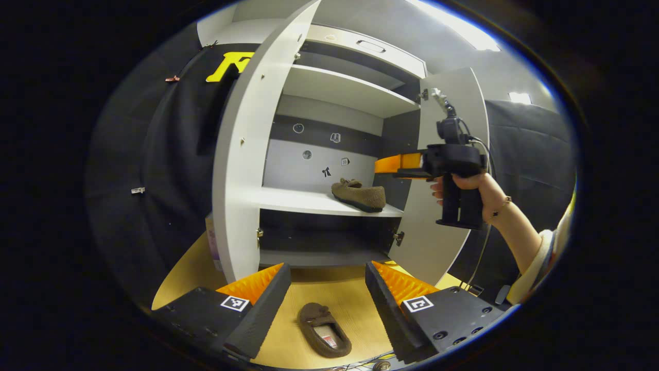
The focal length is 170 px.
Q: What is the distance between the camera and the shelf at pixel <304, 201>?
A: 0.484m
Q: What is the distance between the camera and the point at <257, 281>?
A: 0.101m
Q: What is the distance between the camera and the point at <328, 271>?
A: 0.570m
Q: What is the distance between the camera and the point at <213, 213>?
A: 0.128m
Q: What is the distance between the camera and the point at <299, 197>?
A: 0.523m
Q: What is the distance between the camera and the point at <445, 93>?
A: 0.352m
